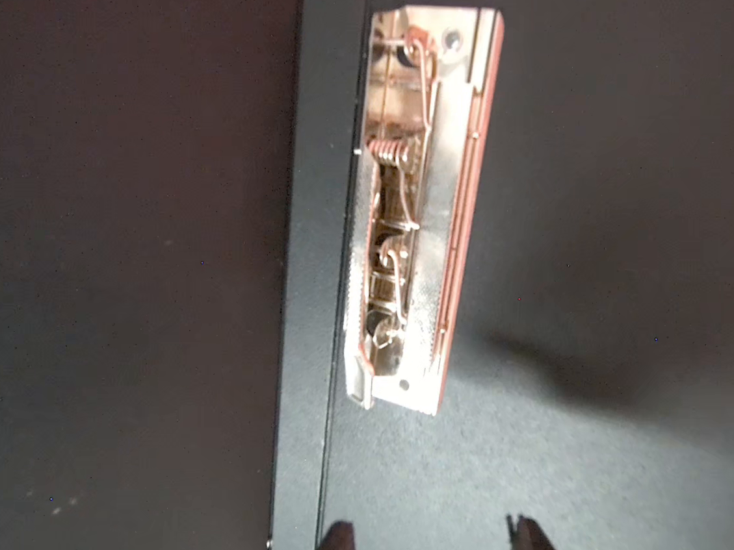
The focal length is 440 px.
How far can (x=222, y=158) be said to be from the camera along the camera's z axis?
4.71 inches

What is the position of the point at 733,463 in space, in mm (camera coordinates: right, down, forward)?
(87, 42, 91)

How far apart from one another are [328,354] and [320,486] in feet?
0.153

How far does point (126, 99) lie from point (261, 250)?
48 millimetres

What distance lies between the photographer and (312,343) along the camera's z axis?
0.143 m

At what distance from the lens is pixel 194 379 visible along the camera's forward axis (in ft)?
0.426

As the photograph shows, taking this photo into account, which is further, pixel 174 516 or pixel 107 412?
pixel 174 516

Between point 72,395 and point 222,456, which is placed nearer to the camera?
point 72,395

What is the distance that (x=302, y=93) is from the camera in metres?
0.128

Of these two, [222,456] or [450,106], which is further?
[222,456]

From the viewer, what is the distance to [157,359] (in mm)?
121

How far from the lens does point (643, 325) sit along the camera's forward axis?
9.7 cm

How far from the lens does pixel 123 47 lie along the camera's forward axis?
3.96 inches

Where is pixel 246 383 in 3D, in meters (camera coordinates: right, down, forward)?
(-0.037, 0.032, 0.144)

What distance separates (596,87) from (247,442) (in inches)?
5.54

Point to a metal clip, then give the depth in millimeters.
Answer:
[414,212], 116 millimeters

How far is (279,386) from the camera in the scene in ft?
0.501

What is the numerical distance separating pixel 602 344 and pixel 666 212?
0.033m
